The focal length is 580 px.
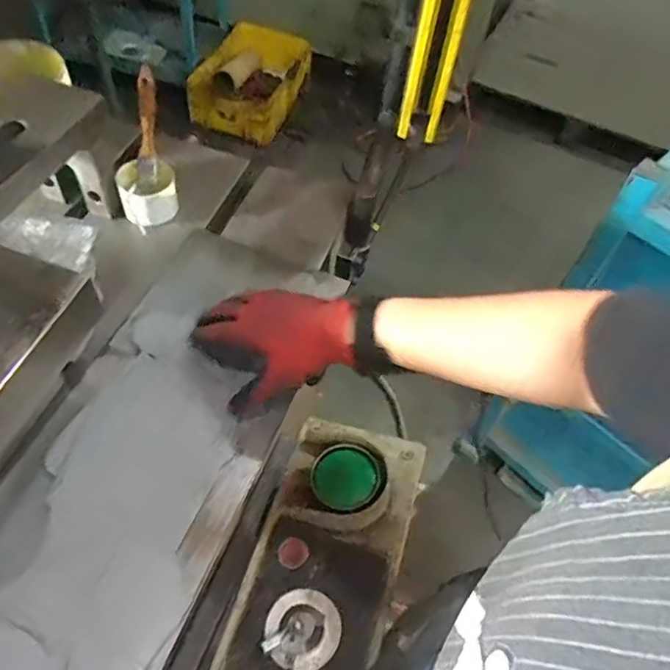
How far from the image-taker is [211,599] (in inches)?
26.05

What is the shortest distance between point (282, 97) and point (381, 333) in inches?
81.09

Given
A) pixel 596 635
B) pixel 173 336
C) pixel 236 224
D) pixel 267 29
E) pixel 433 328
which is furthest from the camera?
pixel 267 29

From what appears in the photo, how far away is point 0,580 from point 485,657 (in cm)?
39.3

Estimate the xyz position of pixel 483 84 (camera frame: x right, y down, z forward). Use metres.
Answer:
(0.620, -1.046, 2.428)

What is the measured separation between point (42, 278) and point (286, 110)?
2.010 meters

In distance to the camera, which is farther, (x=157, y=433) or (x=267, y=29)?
(x=267, y=29)

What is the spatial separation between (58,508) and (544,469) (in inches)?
47.94

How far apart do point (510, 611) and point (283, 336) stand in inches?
11.74

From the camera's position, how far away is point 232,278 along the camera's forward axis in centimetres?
66.0

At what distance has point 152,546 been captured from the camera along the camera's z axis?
492 millimetres

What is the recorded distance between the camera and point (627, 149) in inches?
91.24

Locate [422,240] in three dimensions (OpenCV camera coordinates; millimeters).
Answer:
(360, -387, 2388)

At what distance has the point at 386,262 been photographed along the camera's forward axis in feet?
7.835

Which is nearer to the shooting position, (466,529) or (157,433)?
(157,433)

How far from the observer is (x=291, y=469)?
0.633 metres

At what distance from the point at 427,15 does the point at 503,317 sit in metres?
0.415

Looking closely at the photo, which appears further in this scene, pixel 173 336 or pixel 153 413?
pixel 173 336

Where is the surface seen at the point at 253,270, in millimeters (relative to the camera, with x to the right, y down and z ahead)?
(-95, -74, 672)

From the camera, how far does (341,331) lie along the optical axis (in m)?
0.469

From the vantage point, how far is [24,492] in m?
0.499

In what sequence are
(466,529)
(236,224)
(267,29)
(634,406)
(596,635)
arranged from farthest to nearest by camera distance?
(267,29) → (466,529) → (236,224) → (634,406) → (596,635)

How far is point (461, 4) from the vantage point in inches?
24.73
